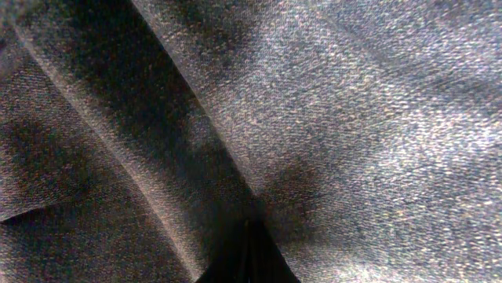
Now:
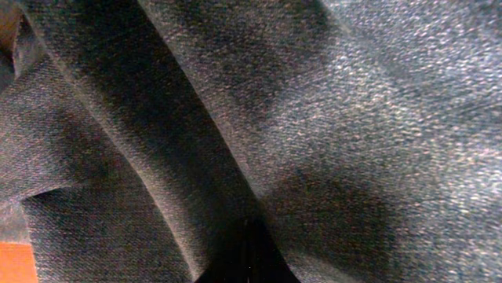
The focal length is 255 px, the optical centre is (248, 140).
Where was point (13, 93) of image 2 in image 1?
out of view
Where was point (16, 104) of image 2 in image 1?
out of view
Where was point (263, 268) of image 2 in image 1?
on the gripper
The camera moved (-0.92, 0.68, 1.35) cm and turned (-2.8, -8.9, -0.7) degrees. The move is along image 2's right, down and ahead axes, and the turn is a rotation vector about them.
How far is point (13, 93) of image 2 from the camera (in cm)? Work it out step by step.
In image 1: out of view, so can't triangulate
Estimated depth ≈ 9.1 cm
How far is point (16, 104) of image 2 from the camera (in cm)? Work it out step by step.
In image 1: out of view, so can't triangulate
Estimated depth ≈ 9.2 cm
